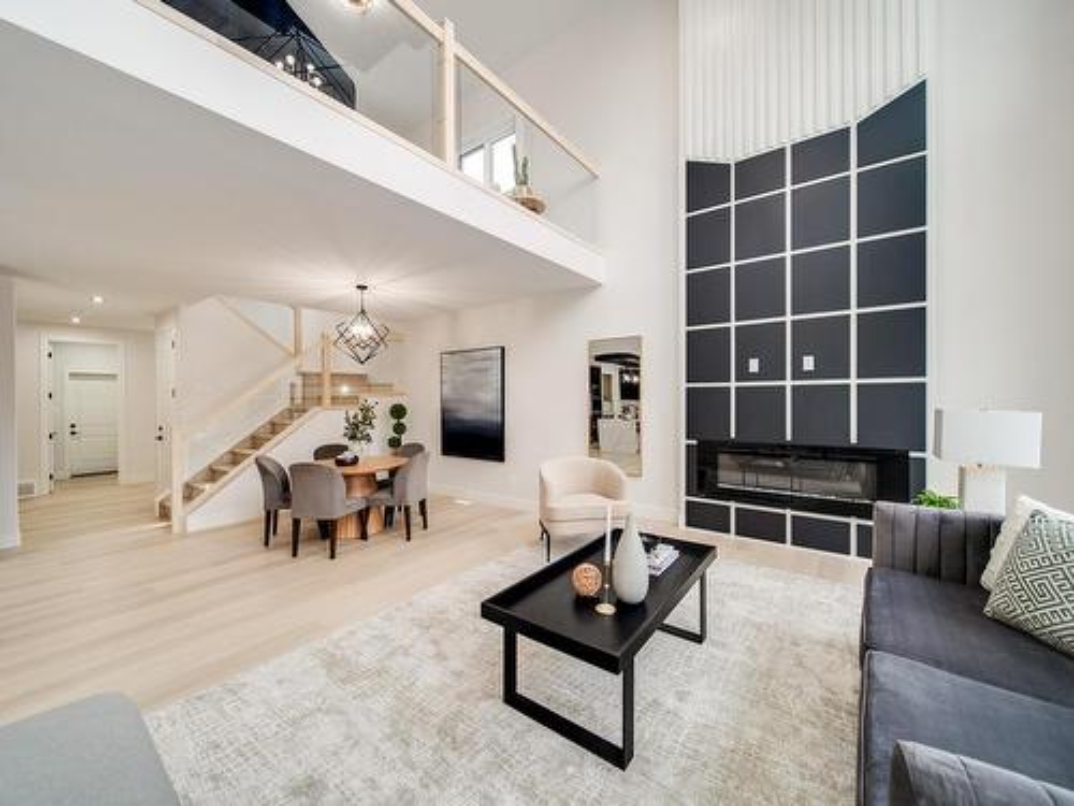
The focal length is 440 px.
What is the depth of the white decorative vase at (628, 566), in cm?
193.1
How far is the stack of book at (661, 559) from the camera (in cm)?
239.1
